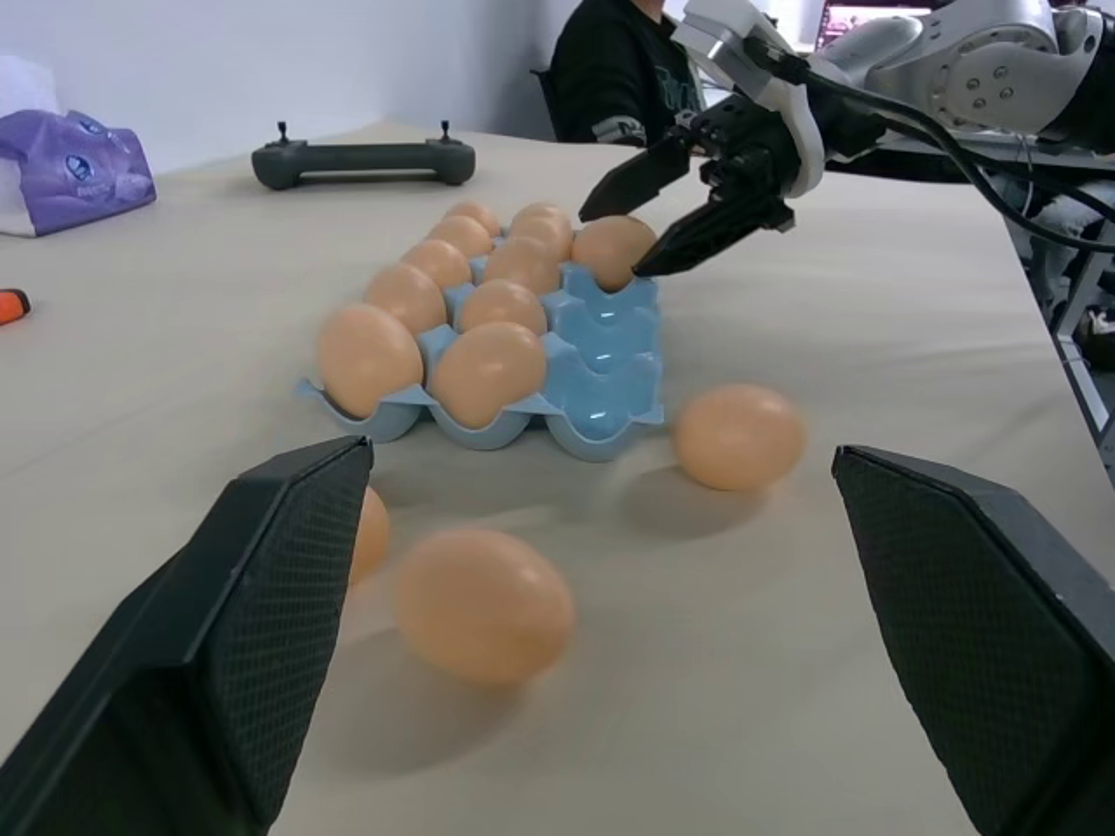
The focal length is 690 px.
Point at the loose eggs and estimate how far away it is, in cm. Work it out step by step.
Location: (485, 603)
Opposite edges: (401, 564), (564, 646)
Span in the image = √((564 - 401)² + (646 - 564)²) = 182 px
Real span ≈ 4.6 cm
Distance = focal length · real span / span in the image = 690 · 4.6 / 182 = 17.4 cm
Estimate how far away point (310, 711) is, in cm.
7.9
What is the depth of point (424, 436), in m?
0.284
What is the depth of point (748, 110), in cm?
33.5
